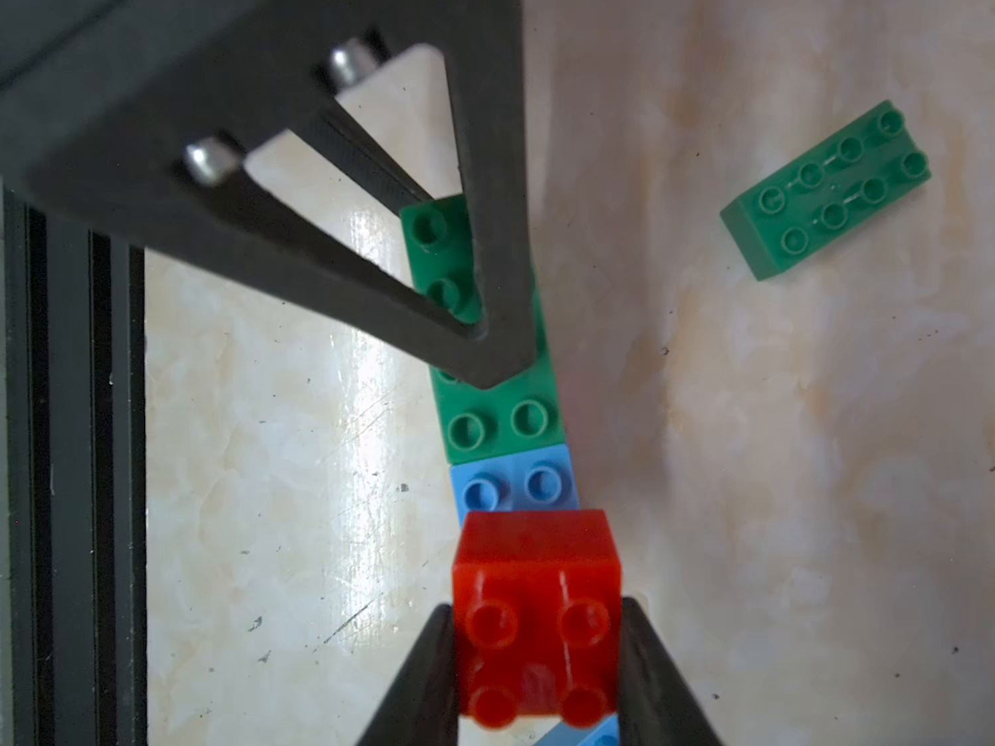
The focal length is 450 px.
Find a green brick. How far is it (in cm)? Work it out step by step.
Pixel: (868, 166)
Edges: (802, 155), (851, 230)
Size in pixels = √((851 − 802)² + (230 − 155)²) = 90 px
Real size ≈ 3.2 cm
Distance = focal length × real size / size in pixels = 450 × 3.2 / 90 = 16.0 cm
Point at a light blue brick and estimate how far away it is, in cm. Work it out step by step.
Pixel: (525, 480)
Edges: (455, 499), (573, 475)
Size in pixels = √((573 − 455)² + (499 − 475)²) = 120 px
Real size ≈ 3.0 cm
Distance = focal length × real size / size in pixels = 450 × 3.0 / 120 = 11.2 cm
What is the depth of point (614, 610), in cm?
8.5
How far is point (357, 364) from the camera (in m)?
0.20
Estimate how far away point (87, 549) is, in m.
0.20
